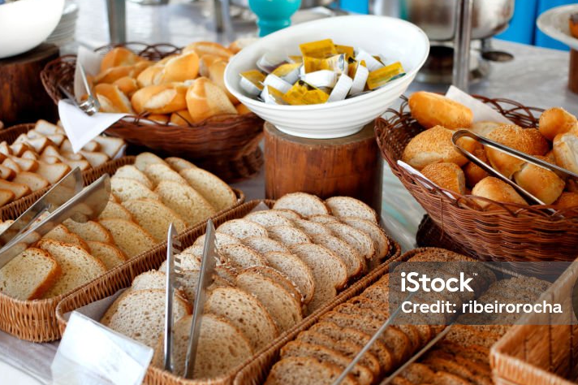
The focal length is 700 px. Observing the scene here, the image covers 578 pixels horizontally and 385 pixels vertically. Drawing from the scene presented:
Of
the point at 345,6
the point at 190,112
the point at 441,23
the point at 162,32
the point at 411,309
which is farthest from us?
the point at 345,6

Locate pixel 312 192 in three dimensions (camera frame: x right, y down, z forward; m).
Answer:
(0.04, 0.00, 1.27)

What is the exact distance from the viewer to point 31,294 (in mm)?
1008

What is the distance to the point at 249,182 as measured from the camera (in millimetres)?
1546

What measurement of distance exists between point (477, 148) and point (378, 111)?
18cm

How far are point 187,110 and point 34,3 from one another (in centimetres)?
50

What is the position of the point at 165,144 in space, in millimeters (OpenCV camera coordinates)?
(-251, -98, 1431)

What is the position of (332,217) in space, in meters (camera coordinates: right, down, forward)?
(0.07, 0.04, 1.16)

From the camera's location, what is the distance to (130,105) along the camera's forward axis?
1.52m

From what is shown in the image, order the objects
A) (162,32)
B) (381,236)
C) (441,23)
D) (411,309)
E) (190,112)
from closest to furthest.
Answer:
1. (411,309)
2. (381,236)
3. (190,112)
4. (441,23)
5. (162,32)

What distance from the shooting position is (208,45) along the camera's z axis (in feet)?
5.65

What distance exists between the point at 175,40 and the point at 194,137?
5.97 ft

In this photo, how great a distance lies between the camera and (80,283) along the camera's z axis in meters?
1.05

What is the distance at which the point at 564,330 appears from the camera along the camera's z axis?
2.53 ft

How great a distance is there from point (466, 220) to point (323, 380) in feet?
1.04

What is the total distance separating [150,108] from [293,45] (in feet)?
1.04

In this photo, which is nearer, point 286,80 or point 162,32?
point 286,80

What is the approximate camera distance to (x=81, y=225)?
1167mm

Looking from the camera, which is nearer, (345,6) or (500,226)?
(500,226)

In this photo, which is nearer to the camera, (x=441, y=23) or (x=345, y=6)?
(x=441, y=23)

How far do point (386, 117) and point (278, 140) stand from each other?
1.42ft

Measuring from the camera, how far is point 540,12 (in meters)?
3.67

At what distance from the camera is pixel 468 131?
108 centimetres
